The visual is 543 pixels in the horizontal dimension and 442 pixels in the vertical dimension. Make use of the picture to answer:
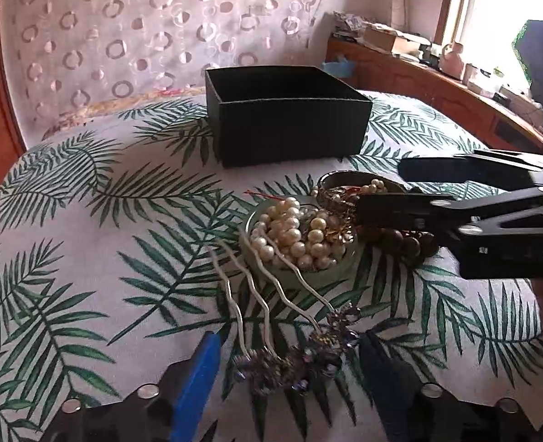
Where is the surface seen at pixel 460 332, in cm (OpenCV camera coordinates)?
(10.9, 6.0, 12.5)

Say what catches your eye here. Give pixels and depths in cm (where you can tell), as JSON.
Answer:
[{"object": "pearl strand", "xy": [300, 238]}, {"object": "palm-leaf cloth", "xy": [63, 274], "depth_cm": 14.2}, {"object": "open black box", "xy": [287, 114], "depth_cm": 19.9}, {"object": "silver hairpins", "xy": [296, 361], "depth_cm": 10.8}, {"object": "wooden counter", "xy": [451, 87], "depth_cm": 110.4}]

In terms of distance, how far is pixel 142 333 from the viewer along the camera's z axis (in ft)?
0.397

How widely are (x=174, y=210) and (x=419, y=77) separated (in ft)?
5.347

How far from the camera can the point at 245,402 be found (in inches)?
3.95

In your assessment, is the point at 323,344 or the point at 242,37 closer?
the point at 323,344

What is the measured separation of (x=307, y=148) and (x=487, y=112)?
1.288 metres

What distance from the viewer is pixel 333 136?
8.74 inches

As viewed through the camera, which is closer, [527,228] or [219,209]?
[527,228]

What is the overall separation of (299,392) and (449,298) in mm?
109

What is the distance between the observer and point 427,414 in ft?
0.176

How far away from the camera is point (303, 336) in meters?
0.124

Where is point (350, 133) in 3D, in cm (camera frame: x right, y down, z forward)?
(6.5, -7.6, 22.4)

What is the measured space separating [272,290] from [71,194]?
0.197 m

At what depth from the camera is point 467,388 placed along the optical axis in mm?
100

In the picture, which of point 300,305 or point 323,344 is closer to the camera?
point 323,344

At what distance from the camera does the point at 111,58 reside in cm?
147.9

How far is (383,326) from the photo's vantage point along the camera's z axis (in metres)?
0.129
